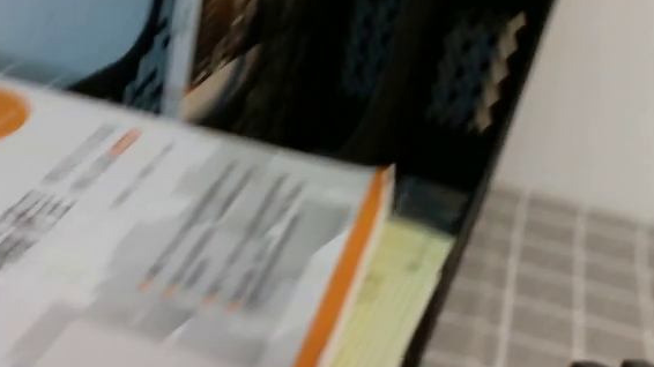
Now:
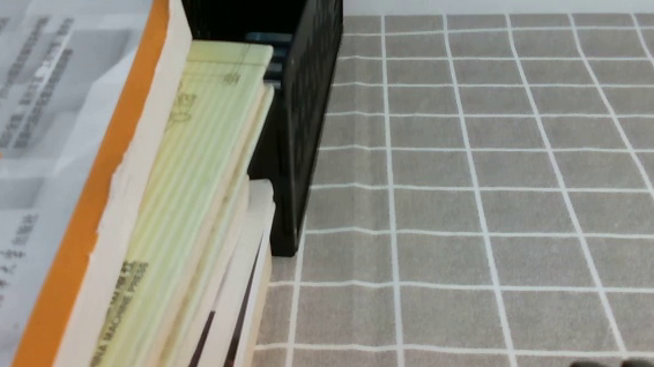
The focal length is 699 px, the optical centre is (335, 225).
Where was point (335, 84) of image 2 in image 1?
[467, 254]
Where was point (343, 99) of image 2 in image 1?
[472, 271]
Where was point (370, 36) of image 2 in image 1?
[510, 208]
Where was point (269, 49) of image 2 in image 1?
[448, 244]
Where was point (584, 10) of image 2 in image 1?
out of view
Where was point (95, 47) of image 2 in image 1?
[316, 219]
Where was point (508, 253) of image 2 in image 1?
out of view
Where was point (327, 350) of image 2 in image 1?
out of view
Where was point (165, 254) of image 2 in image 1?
out of view
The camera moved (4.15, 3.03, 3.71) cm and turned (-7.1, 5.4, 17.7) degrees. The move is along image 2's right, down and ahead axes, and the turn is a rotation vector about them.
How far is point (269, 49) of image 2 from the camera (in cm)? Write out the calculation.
Same point in image 1: (448, 244)
Lens distortion: small
With the camera's turn undone = (448, 244) rotated by (7.1, -5.4, -17.7) degrees = (370, 134)
Shift in x = 370 - 269 = 101 px
Pixels from centre = 370 - 335 = 35 px
Depth = (focal length * move right - pixels from centre * move ahead) / shift = (699 * 4.15 - 35 * 3.71) / 101 = (2900.85 - 129.85) / 101 = 2771 / 101 = 27.4 cm
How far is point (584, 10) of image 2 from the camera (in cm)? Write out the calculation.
Same point in image 1: out of view, so can't triangulate
Estimated depth: about 59.3 cm
